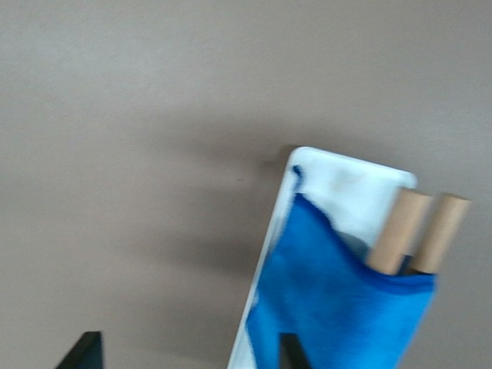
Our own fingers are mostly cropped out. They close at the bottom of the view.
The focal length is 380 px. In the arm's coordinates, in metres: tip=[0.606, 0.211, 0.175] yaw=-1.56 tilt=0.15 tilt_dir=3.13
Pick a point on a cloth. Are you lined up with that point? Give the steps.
Cloth: pixel (355, 315)
Spot straight below the gripper: (202, 242)
Gap right in the image: about 0.090 m
Gap up in the image: about -0.003 m
Image right, in the arm's axes = (cos(yaw), sin(yaw)) = (cos(-1.56), sin(-1.56)) = (0.011, -1.000)
Image up, in the arm's axes = (-sin(yaw), cos(yaw)) = (1.000, 0.011)
Move = gap right * image right + gap up * image up = 0.090 * (0.011, -1.000) + (-0.003) * (1.000, 0.011) = (-0.002, -0.090) m
New position = tip + move = (0.606, 0.211) + (-0.002, -0.090) = (0.604, 0.121) m
Distance to move = sqrt((-0.002)^2 + (-0.090)^2) = 0.090 m
Lined up (within 0.02 m)? 0.090 >= 0.02, so no
